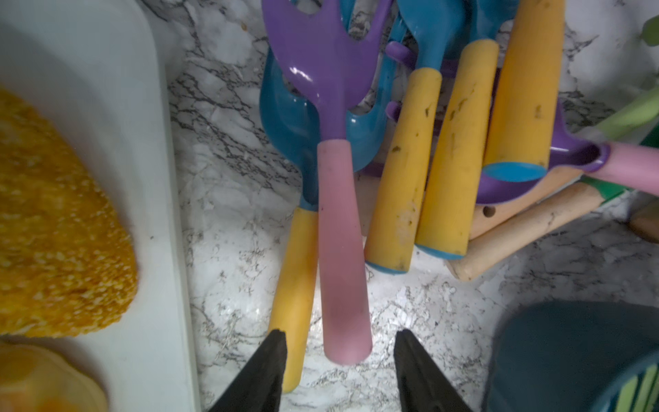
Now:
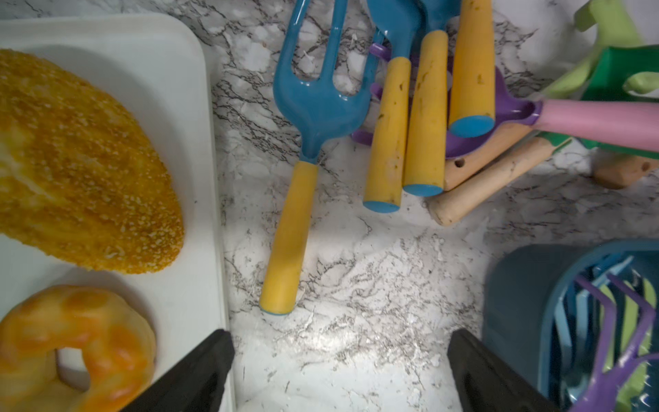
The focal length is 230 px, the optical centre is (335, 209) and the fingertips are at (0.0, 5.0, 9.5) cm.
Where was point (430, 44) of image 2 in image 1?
[474, 58]
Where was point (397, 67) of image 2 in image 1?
[424, 82]
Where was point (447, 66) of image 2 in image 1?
[492, 88]
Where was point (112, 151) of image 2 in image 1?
[10, 189]
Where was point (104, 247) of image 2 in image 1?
[14, 320]
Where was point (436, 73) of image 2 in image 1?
[478, 103]
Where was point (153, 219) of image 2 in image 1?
[87, 276]
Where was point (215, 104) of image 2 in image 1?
[176, 107]
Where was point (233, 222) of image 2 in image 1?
[202, 262]
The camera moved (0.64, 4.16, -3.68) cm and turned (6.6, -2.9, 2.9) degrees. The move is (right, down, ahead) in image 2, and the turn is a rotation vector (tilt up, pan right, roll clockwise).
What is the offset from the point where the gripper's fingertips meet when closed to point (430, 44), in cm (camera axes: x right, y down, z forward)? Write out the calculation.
Match in image 1: (474, 58)
Lens distortion: small
Without the rotation = (474, 58) rotated by (-6.6, 2.9, -2.9) degrees = (473, 83)
Parallax in x = 473 - 430 = 43 px
Pixels from centre = 473 - 335 = 138 px
Depth = (focal length · move right - pixels from centre · move ahead) / parallax = (230 · 0.64 - 138 · (-3.68)) / 43 = (147.2 - (-507.84)) / 43 = 655.04 / 43 = 15.2 cm
Right of the camera ≈ 6.2 cm
Down from the camera ≈ -10.2 cm
Offset = (right, down, depth) - fingertips = (6.2, -10.2, 15.2) - (0.0, 5.0, 9.5) = (6.2, -15.2, 5.7) cm
Would the fingertips close on that exact spot? no
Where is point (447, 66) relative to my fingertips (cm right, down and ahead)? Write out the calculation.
Match in image 1: (492, 88)
Lens distortion: small
Without the rotation = (492, 88) rotated by (-6.6, 2.9, -2.9) degrees = (495, 109)
Parallax in x = 495 - 447 = 48 px
Pixels from centre = 495 - 335 = 160 px
Depth = (focal length · move right - pixels from centre · move ahead) / parallax = (230 · 0.64 - 160 · (-3.68)) / 48 = (147.2 - (-588.8)) / 48 = 736 / 48 = 15.3 cm
Right of the camera ≈ 7.4 cm
Down from the camera ≈ -8.9 cm
Offset = (right, down, depth) - fingertips = (7.4, -8.9, 15.3) - (0.0, 5.0, 9.5) = (7.4, -13.9, 5.8) cm
Would the fingertips close on that exact spot? no
